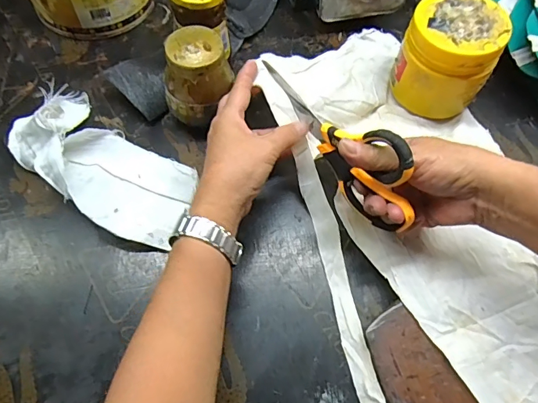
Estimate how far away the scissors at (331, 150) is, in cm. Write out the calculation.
Edge pixels: (262, 60), (408, 228)
True size across the view ~ 19.5 cm
Size in the image = sqrt((408 - 262)**2 + (228 - 60)**2) = 223 px
Focal length ~ 430 px
Distance from the camera = focal length * true size / size in the image = 430 * 19.5 / 223 = 37.6 cm
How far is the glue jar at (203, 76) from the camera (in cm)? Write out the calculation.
Edge pixels: (199, 25), (199, 127)
True size across the view ~ 10.4 cm
Size in the image = 127 - 25 = 102 px
Distance from the camera = focal length * true size / size in the image = 430 * 10.4 / 102 = 43.8 cm
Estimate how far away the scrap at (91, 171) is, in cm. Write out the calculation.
Edge pixels: (14, 121), (173, 232)
True size across the view ~ 18.8 cm
Size in the image = sqrt((173 - 14)**2 + (232 - 121)**2) = 194 px
Distance from the camera = focal length * true size / size in the image = 430 * 18.8 / 194 = 41.7 cm
